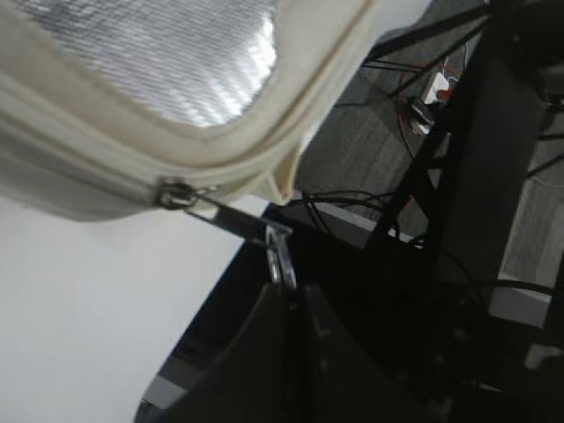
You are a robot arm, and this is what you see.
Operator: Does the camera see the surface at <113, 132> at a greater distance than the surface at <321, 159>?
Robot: No
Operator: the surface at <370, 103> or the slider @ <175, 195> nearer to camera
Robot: slider @ <175, 195>
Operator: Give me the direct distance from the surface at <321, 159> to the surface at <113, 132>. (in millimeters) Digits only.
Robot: 1406
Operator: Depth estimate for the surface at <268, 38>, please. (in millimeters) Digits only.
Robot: 116
